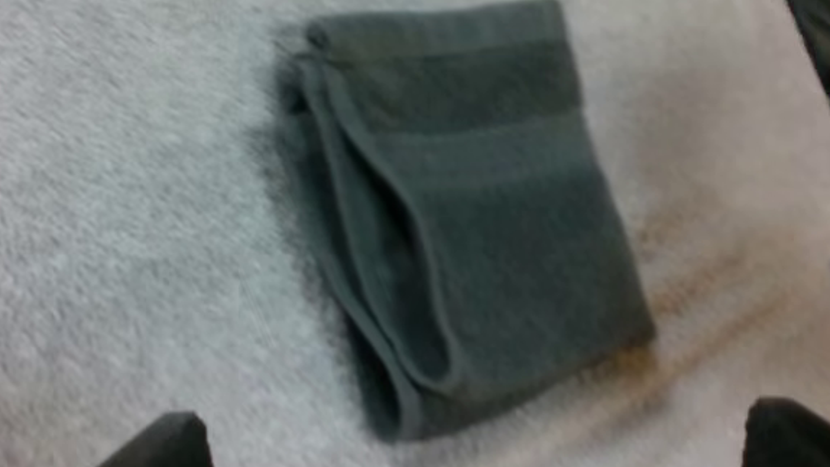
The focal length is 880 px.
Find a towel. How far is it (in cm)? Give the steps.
Position in the image: (467, 204)
Edges: (403, 14), (515, 400)
Size in pixels = √((515 - 403)² + (400 - 14)²) = 402 px
True size ≈ 16.3 cm
Depth = focal length · true size / size in pixels = 880 · 16.3 / 402 = 35.7 cm
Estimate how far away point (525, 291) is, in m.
0.352
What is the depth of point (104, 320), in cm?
27.1
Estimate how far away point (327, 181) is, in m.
0.327
